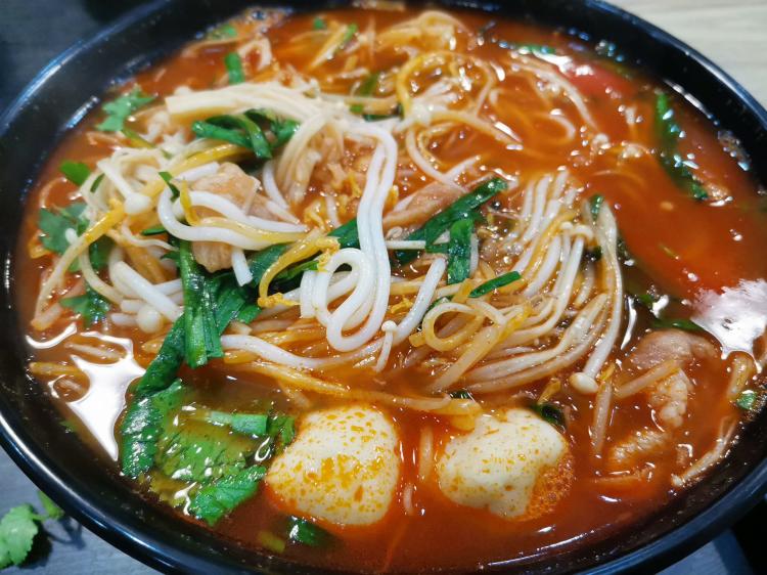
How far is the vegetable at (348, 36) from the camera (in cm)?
24.9
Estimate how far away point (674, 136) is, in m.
0.21
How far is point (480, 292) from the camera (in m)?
0.15
